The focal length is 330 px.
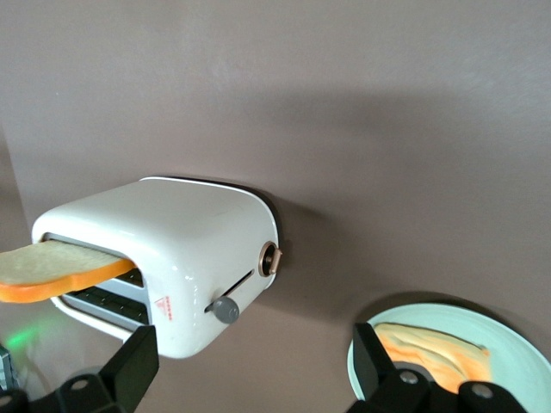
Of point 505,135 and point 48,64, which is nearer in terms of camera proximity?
point 505,135

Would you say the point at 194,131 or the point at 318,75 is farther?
the point at 194,131

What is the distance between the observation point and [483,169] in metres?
0.29

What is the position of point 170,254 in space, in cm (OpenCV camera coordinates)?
(-8.8, 3.8, 26.9)

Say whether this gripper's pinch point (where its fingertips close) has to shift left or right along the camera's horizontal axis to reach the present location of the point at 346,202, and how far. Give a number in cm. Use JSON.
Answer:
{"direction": "right", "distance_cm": 8.1}

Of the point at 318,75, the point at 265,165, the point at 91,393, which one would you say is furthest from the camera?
the point at 265,165

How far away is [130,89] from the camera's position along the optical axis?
440 mm

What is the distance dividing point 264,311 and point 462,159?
0.30m

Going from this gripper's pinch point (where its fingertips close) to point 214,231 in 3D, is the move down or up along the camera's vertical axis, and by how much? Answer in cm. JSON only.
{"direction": "up", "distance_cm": 3.1}

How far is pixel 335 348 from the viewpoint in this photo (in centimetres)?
41.5

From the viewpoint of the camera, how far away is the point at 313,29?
31.9 cm

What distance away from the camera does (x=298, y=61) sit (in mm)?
333

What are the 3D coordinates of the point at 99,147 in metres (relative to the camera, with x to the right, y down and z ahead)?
(-0.272, -0.091, 0.499)

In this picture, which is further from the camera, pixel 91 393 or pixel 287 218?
pixel 287 218

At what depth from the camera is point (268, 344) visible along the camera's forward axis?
464 mm

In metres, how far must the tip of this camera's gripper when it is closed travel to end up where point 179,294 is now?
0.14

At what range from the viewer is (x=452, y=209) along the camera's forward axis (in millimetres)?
310

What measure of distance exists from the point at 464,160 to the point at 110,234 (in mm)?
319

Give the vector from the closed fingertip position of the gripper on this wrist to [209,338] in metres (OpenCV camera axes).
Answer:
(-0.053, 0.066, 0.145)

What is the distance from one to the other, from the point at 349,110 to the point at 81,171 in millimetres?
445

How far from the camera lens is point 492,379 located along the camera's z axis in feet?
1.08

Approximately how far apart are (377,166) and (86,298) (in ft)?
1.10

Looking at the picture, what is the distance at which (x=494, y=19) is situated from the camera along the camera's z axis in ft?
0.85

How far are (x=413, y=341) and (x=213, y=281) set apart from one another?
0.707ft

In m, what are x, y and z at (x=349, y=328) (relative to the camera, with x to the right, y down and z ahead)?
(0.084, 0.145, 0.397)

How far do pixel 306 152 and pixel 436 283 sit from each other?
19.0cm

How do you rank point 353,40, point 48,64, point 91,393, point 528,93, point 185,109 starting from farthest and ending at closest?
point 48,64, point 185,109, point 353,40, point 528,93, point 91,393
